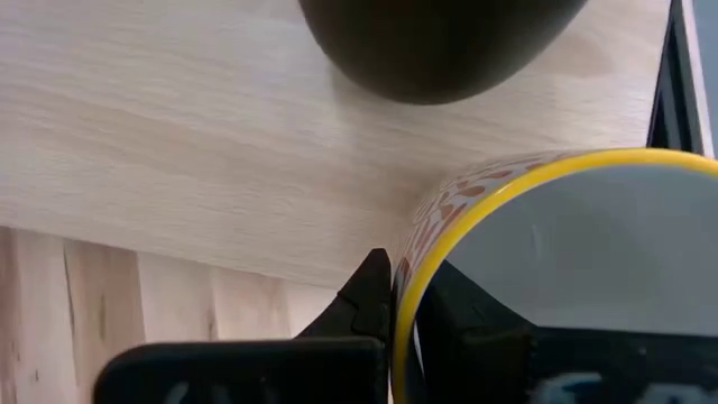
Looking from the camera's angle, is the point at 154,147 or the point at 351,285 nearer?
the point at 351,285

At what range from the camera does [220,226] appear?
0.580ft

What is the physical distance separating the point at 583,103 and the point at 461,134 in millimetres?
64

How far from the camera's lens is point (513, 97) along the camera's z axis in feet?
0.59

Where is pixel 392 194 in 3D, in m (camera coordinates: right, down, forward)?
(0.013, -0.004, 0.179)

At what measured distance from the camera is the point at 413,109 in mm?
180

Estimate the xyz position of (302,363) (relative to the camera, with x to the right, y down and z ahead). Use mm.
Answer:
(-6, 15, 35)

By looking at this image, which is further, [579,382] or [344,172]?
[344,172]

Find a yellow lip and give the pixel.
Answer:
(539, 258)

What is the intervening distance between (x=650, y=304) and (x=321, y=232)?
0.13m

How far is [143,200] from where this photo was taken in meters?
0.18

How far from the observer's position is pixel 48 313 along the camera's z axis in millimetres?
218

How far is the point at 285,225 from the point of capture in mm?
177

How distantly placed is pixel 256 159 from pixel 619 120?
183mm

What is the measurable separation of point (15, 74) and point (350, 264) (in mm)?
189

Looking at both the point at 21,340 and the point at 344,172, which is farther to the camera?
the point at 21,340

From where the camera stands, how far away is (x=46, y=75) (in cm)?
17.7

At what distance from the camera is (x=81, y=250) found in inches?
8.64
